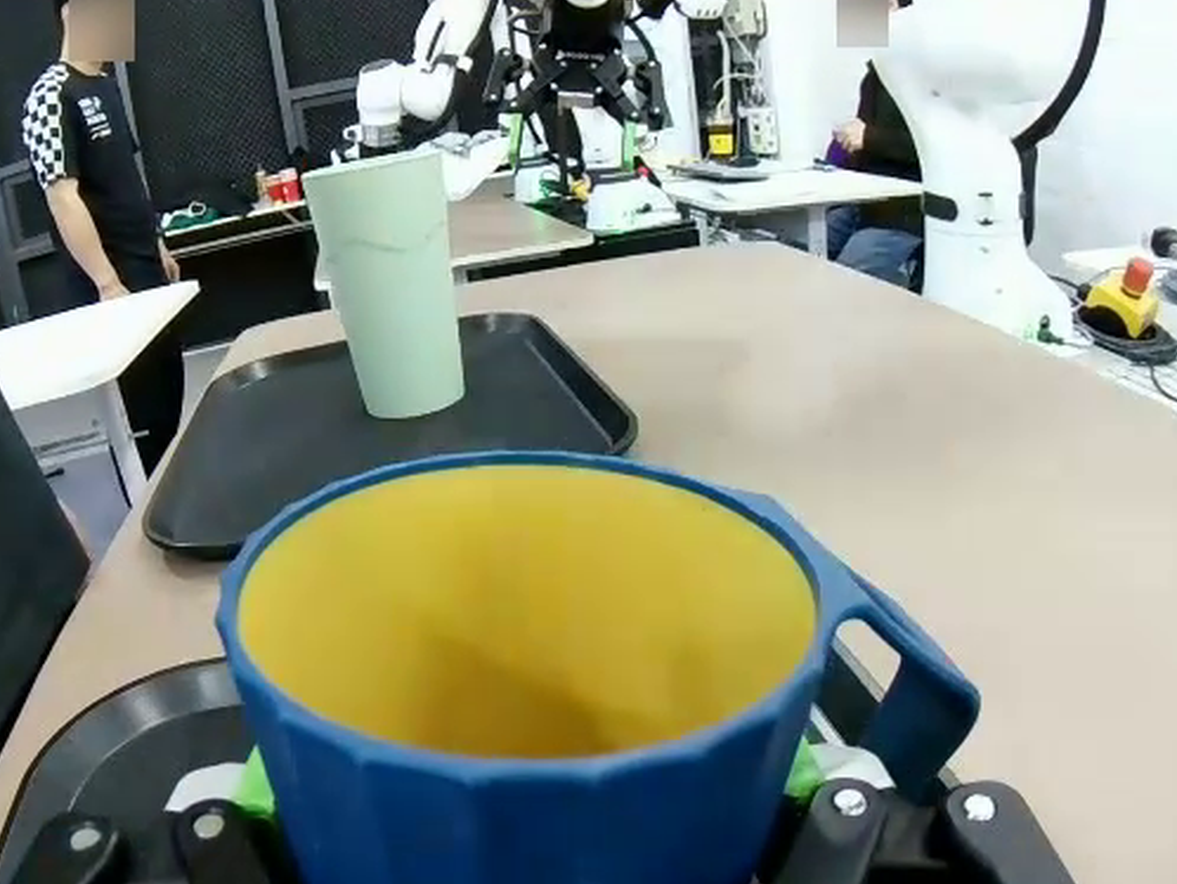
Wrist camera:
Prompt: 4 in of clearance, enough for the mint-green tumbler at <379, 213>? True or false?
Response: True.

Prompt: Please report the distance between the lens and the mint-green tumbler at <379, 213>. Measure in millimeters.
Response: It's 473 mm away.

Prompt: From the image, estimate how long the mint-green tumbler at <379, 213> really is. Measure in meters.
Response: 0.157 m, roughly.

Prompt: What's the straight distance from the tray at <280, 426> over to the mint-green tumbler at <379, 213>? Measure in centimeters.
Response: About 15.7 cm, straight-line.

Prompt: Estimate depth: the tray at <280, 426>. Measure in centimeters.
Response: Depth: 54.1 cm.

